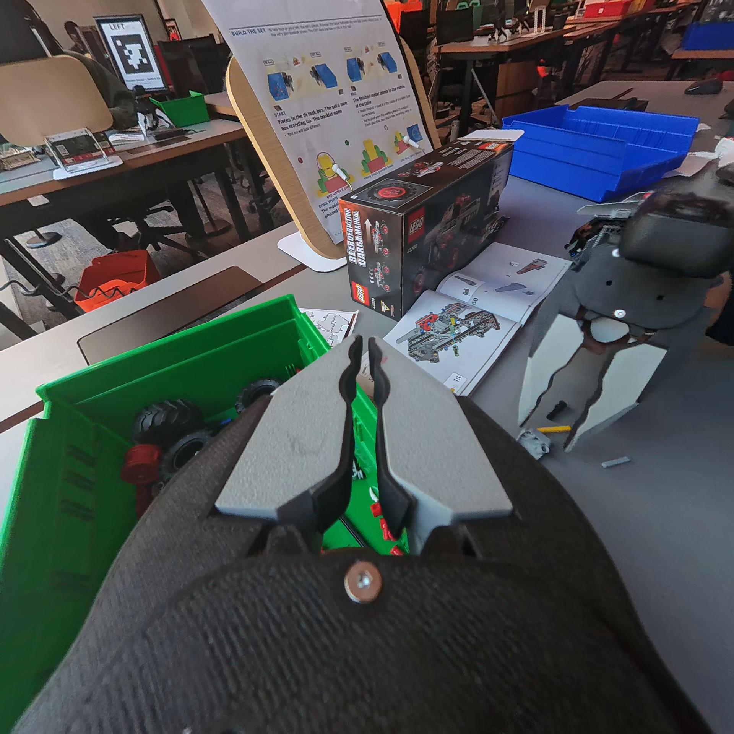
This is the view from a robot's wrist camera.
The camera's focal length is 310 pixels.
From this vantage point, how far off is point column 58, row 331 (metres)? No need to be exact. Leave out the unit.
0.45
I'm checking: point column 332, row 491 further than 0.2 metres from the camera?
No.
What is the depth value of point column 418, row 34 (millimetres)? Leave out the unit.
4006
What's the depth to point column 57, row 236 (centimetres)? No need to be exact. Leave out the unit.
259
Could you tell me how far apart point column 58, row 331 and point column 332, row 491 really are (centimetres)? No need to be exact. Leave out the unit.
59
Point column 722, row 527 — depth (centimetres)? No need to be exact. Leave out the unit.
23
